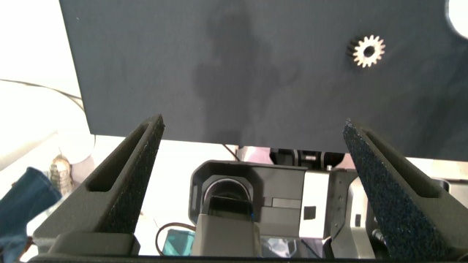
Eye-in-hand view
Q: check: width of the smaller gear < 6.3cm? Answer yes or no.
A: Yes.
